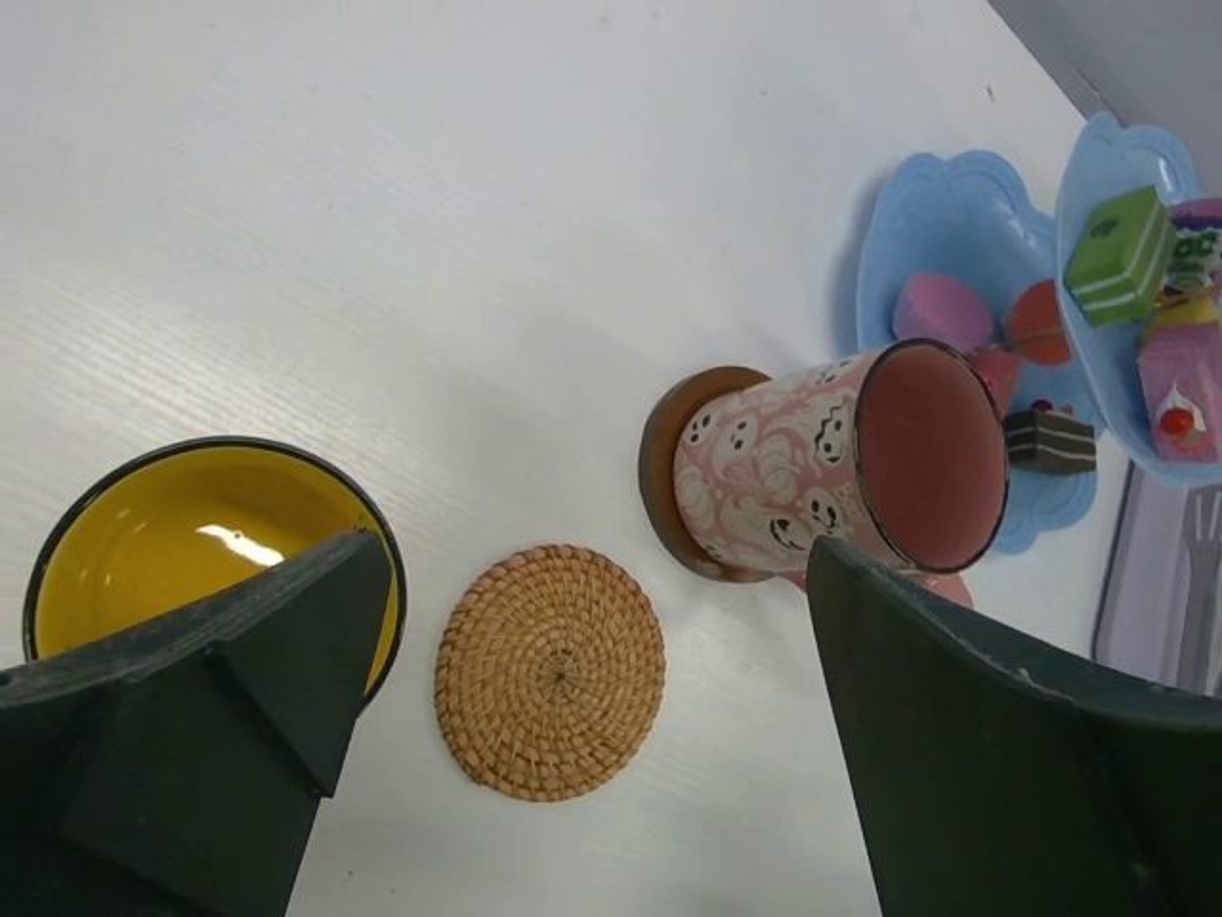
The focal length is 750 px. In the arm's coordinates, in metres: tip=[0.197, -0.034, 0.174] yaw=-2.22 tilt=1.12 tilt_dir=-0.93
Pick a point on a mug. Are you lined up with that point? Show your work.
Mug: pixel (808, 478)
Going straight down, the gripper lands at: (400, 560)
Gap right in the image ~ 0.120 m
Gap up in the image ~ 0.030 m
Image right, in the arm's axes = (cos(yaw), sin(yaw)) = (cos(-2.22), sin(-2.22)) = (-0.605, -0.797)
Image up, in the arm's axes = (-sin(yaw), cos(yaw)) = (0.797, -0.605)
Move = gap right * image right + gap up * image up = 0.120 * (-0.605, -0.797) + 0.030 * (0.797, -0.605) = (-0.049, -0.114) m
Target = tip + move = (0.197, -0.034) + (-0.049, -0.114) = (0.148, -0.148) m
Length of the move = sqrt((-0.049)**2 + (-0.114)**2) = 0.124 m
Lined up (within 0.02 m)? 0.124 >= 0.02, so no
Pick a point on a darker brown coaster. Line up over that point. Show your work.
Darker brown coaster: pixel (697, 390)
Going straight down, the gripper lands at: (400, 560)
Gap right in the image ~ 0.137 m
Gap up in the image ~ 0.085 m
Image right, in the arm's axes = (cos(yaw), sin(yaw)) = (cos(-2.22), sin(-2.22)) = (-0.605, -0.797)
Image up, in the arm's axes = (-sin(yaw), cos(yaw)) = (0.797, -0.605)
Move = gap right * image right + gap up * image up = 0.137 * (-0.605, -0.797) + 0.085 * (0.797, -0.605) = (-0.015, -0.161) m
Target = tip + move = (0.197, -0.034) + (-0.015, -0.161) = (0.182, -0.195) m
Length of the move = sqrt((-0.015)**2 + (-0.161)**2) = 0.162 m
Lined up to begin with (within 0.02 m)? 0.162 >= 0.02, so no
